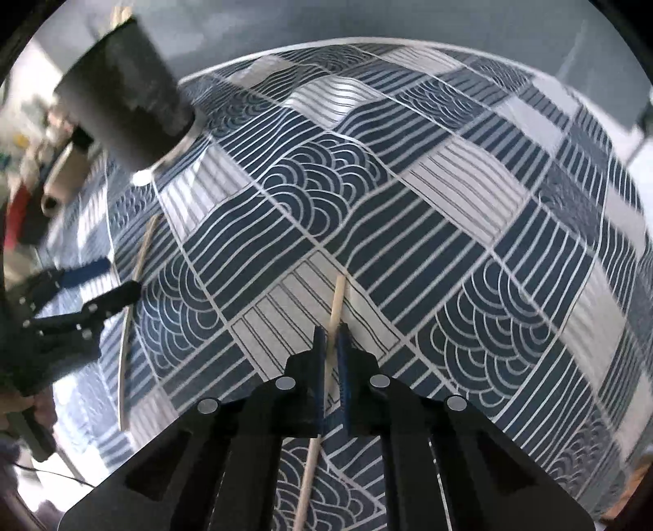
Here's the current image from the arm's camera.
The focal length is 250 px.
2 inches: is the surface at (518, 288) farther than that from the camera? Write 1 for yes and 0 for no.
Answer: 1
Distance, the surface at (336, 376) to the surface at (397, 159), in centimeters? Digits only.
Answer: 14.5
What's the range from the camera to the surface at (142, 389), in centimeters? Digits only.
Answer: 13.5
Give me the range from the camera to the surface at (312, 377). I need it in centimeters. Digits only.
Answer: 8.6
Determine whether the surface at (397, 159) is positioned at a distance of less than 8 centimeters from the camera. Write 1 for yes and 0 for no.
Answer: 0
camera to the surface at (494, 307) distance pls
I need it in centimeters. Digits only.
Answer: 11.8
